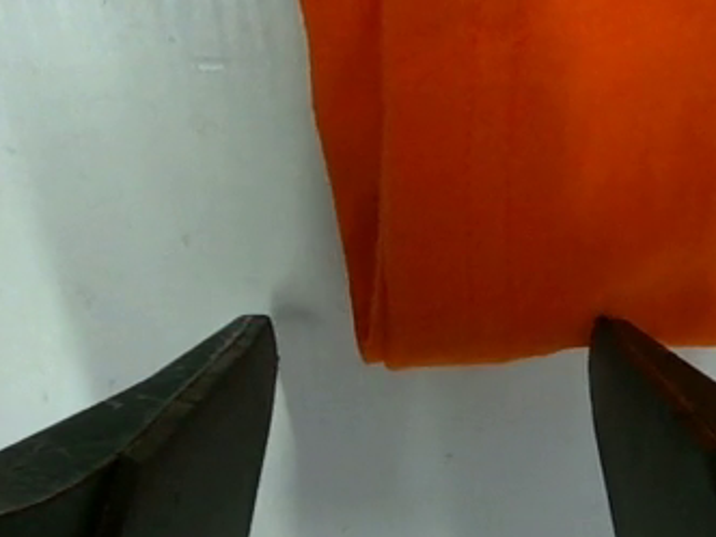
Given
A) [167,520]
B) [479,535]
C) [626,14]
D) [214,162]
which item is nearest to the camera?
[167,520]

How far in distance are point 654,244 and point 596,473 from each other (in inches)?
2.02

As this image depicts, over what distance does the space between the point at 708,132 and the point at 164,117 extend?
0.293 feet

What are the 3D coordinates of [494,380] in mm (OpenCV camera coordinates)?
(26, 21, 158)

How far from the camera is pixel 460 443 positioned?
164 mm

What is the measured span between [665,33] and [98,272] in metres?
0.11

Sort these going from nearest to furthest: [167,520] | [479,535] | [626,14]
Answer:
[167,520]
[626,14]
[479,535]

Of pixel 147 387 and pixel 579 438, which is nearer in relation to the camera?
pixel 147 387

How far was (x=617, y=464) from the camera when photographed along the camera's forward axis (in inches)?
4.82

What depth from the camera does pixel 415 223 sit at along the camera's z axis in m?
0.14

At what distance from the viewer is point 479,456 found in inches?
6.50

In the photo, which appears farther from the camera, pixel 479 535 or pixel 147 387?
pixel 479 535

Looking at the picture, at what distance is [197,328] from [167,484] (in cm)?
6.7

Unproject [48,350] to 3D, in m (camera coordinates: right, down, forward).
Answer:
(-0.058, 0.015, 0.167)

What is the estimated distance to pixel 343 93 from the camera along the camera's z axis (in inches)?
5.31

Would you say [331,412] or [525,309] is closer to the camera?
[525,309]

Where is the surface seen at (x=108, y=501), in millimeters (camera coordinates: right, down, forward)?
(-22, 21, 80)

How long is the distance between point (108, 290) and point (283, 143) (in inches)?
1.74

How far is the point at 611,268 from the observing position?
13.9 cm

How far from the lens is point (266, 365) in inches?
5.65

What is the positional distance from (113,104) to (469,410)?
8.4 cm

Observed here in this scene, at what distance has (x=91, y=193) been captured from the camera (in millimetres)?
152

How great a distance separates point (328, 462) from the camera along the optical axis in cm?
17.0
